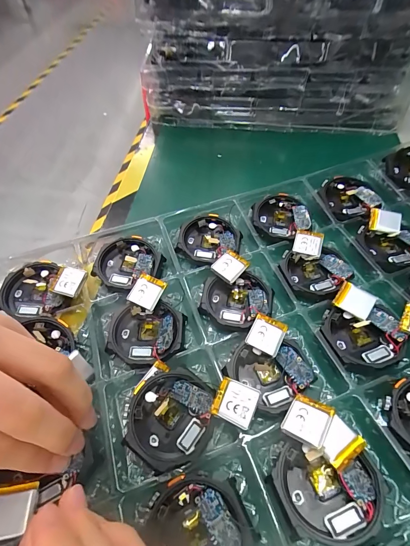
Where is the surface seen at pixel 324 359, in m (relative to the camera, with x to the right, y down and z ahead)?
(0.080, 0.058, 0.198)

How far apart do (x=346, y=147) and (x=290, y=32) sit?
144mm

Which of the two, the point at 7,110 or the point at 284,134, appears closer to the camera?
the point at 284,134

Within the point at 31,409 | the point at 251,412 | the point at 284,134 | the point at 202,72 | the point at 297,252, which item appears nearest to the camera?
the point at 31,409

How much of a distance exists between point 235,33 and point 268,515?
15.98 inches

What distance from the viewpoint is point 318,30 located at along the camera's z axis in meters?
0.301

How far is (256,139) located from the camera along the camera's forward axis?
368 mm

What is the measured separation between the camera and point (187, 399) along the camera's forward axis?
17.6cm

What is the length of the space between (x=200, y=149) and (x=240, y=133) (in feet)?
0.185

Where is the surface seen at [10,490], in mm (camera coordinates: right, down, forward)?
(-99, 111, 151)

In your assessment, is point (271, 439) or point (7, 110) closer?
point (271, 439)

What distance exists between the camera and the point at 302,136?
1.191 feet

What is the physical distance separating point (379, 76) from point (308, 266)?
232mm

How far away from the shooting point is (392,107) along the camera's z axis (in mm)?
329

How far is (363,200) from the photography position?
0.268 m

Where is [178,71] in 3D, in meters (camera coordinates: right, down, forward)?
(-0.028, -0.218, 0.320)

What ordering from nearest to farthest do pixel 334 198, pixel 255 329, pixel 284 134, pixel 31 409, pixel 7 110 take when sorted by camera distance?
pixel 31 409 < pixel 255 329 < pixel 334 198 < pixel 284 134 < pixel 7 110

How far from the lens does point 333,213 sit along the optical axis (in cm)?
26.2

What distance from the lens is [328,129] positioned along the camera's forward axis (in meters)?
0.353

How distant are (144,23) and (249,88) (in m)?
0.127

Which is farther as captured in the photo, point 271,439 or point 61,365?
point 271,439

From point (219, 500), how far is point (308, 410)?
64 millimetres

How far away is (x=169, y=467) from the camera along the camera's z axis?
0.522 ft
